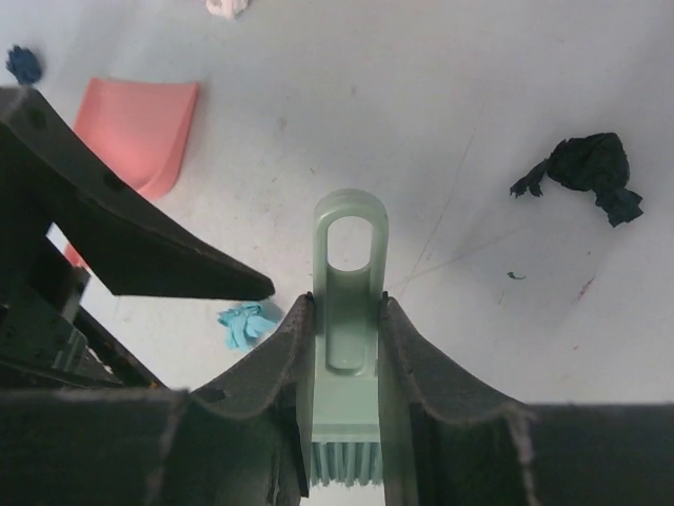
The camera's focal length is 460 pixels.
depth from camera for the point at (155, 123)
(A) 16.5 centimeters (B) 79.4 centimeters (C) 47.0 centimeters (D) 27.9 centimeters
(C) 47.0 centimeters
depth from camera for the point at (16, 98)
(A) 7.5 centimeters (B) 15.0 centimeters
(B) 15.0 centimeters
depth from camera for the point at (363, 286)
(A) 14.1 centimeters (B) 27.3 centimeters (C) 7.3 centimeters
(A) 14.1 centimeters
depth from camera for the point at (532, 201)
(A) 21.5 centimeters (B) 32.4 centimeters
(B) 32.4 centimeters
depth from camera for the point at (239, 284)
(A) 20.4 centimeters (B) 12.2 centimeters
(A) 20.4 centimeters
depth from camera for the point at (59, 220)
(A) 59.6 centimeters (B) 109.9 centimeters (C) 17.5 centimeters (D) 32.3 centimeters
(C) 17.5 centimeters
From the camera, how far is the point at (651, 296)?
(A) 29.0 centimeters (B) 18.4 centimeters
(A) 29.0 centimeters
